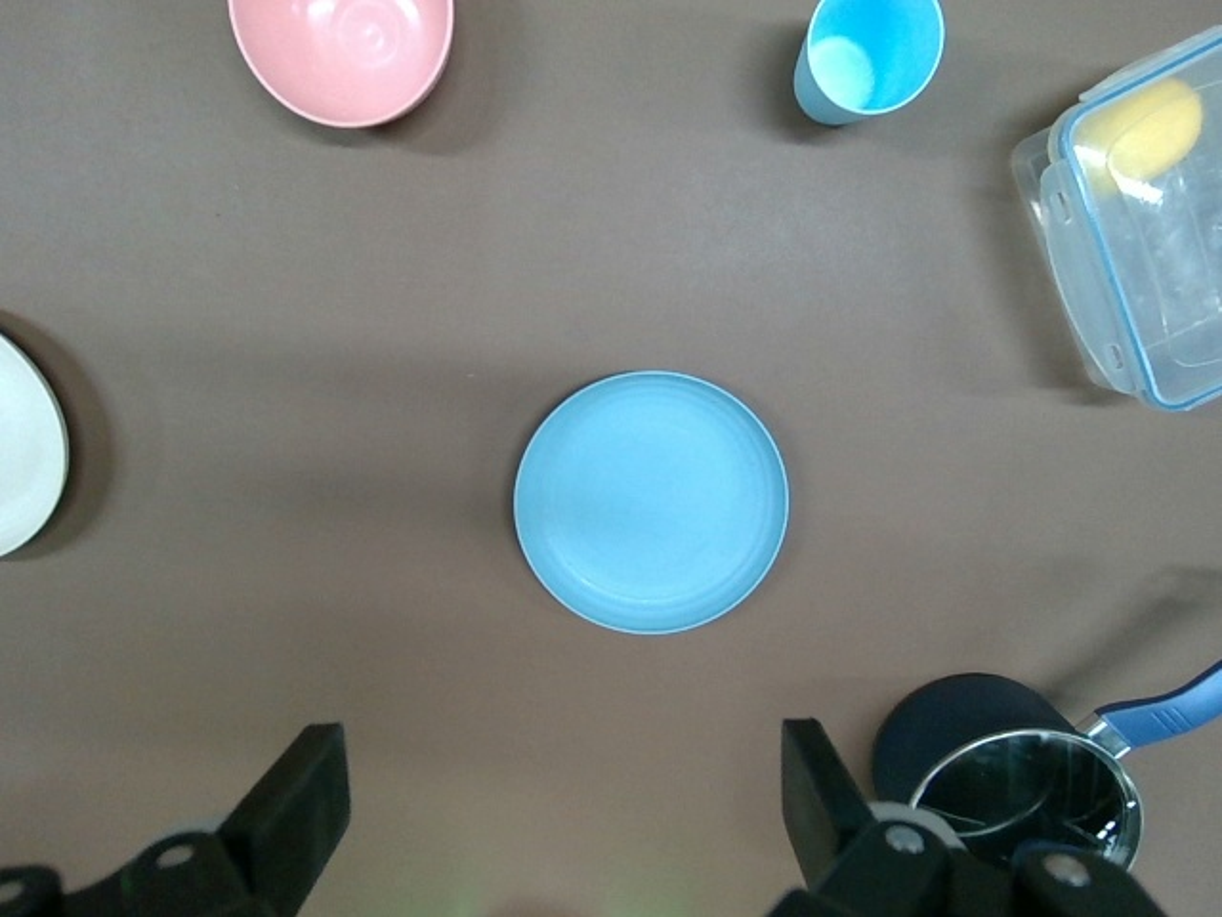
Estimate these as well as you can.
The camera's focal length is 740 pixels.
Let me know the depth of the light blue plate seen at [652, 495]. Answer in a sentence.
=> The light blue plate seen at [652, 495] lies at roughly 55.4 centimeters from the camera.
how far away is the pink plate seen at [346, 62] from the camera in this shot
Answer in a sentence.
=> In this image, the depth of the pink plate seen at [346, 62] is roughly 49.2 centimeters.
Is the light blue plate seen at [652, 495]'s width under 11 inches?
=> yes
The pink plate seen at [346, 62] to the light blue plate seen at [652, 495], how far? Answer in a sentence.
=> The estimated distance from the light blue plate seen at [652, 495] to the pink plate seen at [346, 62] is 36.5 centimeters.
